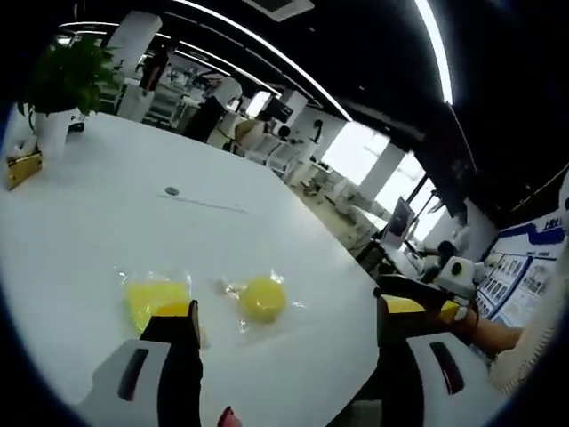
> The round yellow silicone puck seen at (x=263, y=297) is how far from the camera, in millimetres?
292 millimetres
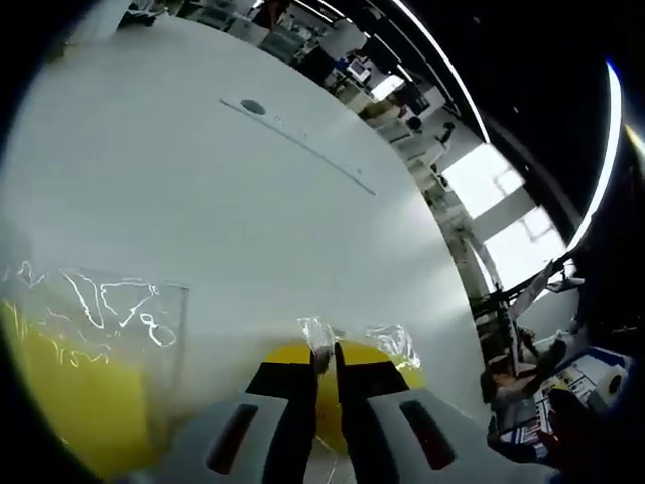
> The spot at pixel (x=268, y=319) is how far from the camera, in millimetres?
123 millimetres
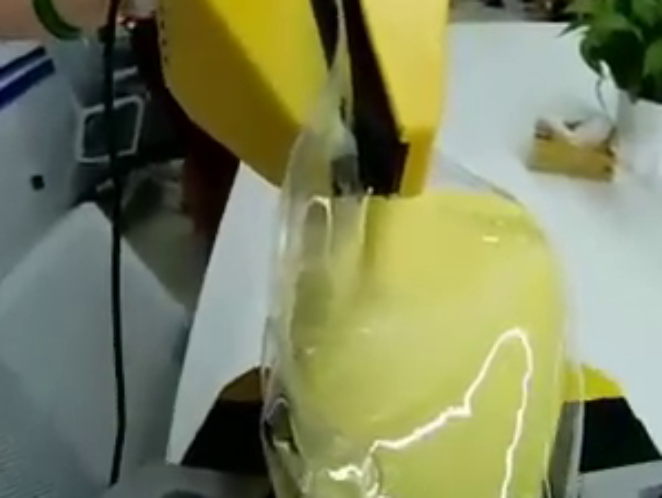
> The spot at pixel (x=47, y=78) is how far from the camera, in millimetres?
1734 millimetres
